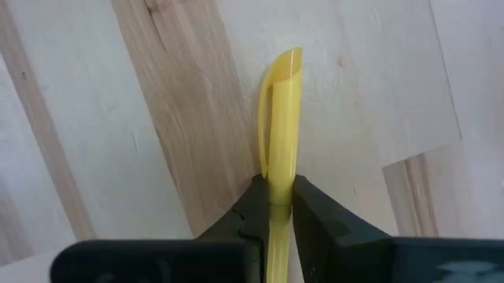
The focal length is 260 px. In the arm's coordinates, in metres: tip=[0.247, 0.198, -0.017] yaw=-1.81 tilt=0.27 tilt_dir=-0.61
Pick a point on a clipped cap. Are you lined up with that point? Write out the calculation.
Clipped cap: at (280, 182)
Going straight down, the gripper lands at: (278, 186)
Offset right in the image ≈ -0.001 m
Offset up in the image ≈ 0.005 m
Image right, in the arm's axes = (cos(yaw), sin(yaw)) = (cos(-1.81), sin(-1.81)) = (-0.237, -0.972)
Image up, in the arm's axes = (-sin(yaw), cos(yaw)) = (0.972, -0.237)
Move = offset right × image right + offset up × image up = -0.001 × (-0.237, -0.972) + 0.005 × (0.972, -0.237) = (0.005, 0.000) m
Target = tip + move = (0.247, 0.198) + (0.005, 0.000) = (0.252, 0.198) m
Distance to move = √(0.005² + 0.000²) = 0.005 m
Lined up (within 0.02 m)? 0.005 < 0.02, so yes
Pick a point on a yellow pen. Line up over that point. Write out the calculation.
Yellow pen: at (284, 118)
Going straight down, the gripper lands at: (278, 186)
Offset right in the image ≈ 0.000 m
Offset up in the image ≈ 0.029 m
Image right, in the arm's axes = (cos(yaw), sin(yaw)) = (cos(-1.81), sin(-1.81)) = (-0.237, -0.972)
Image up, in the arm's axes = (-sin(yaw), cos(yaw)) = (0.972, -0.237)
Move = offset right × image right + offset up × image up = 0.000 × (-0.237, -0.972) + 0.029 × (0.972, -0.237) = (0.028, -0.007) m
Target = tip + move = (0.247, 0.198) + (0.028, -0.007) = (0.275, 0.191) m
Distance to move = √(0.028² + (-0.007)²) = 0.029 m
Lined up to begin with (within 0.02 m)? 0.029 ≥ 0.02, so no
